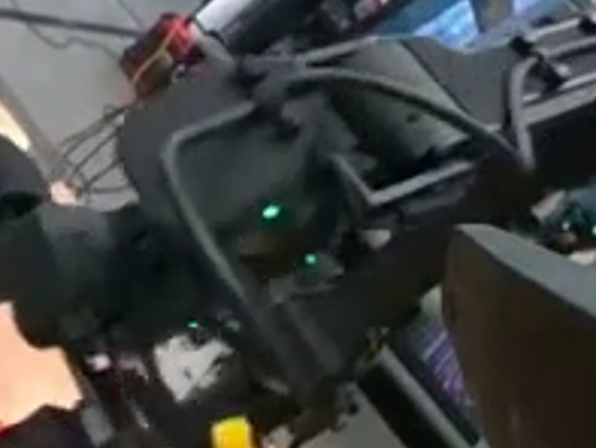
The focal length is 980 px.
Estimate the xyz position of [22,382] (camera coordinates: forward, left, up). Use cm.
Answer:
(65.4, 18.5, -10.8)

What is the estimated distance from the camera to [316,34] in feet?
4.407

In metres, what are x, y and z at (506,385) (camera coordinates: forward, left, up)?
(0.101, -0.019, -0.015)

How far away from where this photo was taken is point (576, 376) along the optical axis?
0.090 meters

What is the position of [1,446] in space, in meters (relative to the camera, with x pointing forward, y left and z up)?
(0.419, 0.128, -0.096)

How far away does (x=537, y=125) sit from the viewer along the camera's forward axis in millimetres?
469

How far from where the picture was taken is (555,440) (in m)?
0.095

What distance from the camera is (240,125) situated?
14.15 inches

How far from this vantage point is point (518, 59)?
19.78 inches

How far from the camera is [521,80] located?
48.2cm

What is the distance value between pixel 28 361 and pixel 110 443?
303 millimetres

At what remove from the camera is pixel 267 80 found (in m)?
0.364

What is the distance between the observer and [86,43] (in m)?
4.652
